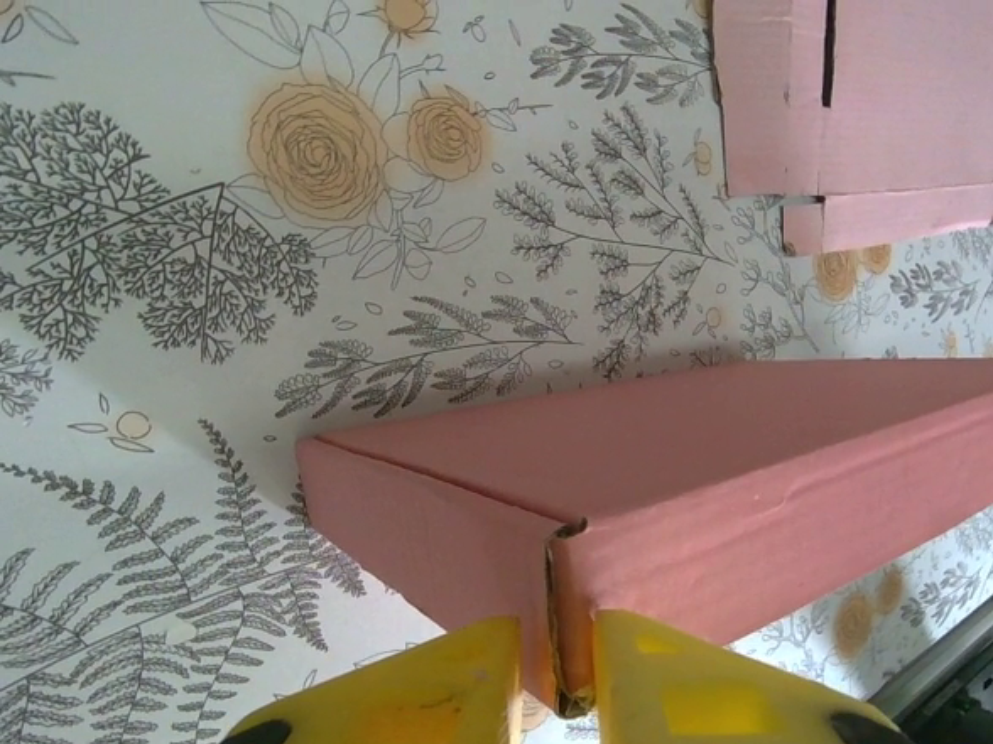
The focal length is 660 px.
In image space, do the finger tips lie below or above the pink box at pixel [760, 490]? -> below
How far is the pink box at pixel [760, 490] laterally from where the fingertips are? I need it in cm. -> right 3.4
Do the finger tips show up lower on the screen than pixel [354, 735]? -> no
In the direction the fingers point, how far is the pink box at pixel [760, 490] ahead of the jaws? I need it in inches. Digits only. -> 0.9
